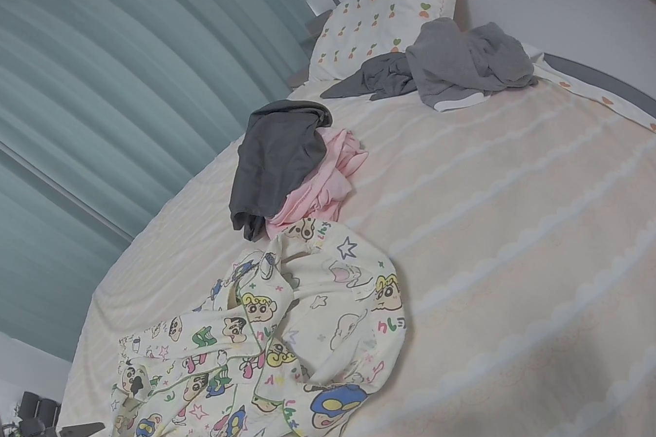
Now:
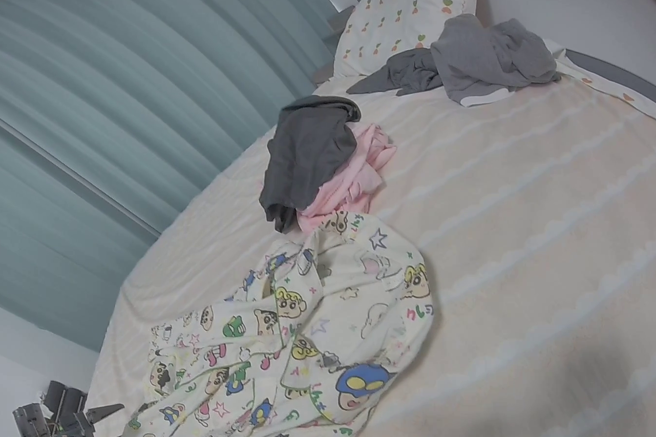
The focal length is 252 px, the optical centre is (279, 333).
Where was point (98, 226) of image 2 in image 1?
[70, 231]
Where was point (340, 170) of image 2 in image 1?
[309, 177]
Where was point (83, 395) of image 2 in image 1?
[57, 406]
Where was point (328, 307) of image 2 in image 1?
[297, 317]
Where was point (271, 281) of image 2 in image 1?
[237, 289]
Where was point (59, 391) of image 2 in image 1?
[33, 403]
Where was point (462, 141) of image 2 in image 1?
[434, 147]
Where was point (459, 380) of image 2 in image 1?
[430, 394]
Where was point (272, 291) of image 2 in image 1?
[238, 299]
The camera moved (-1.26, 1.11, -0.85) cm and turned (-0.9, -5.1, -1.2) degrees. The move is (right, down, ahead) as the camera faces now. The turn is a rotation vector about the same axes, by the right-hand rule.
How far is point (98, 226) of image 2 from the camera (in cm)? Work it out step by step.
Match in image 1: (70, 231)
Lens distortion: too large to triangulate
Depth ≈ 139.3 cm
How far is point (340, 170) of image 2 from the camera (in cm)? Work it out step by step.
Match in image 1: (309, 177)
Lens distortion: too large to triangulate
Depth ≈ 31.7 cm
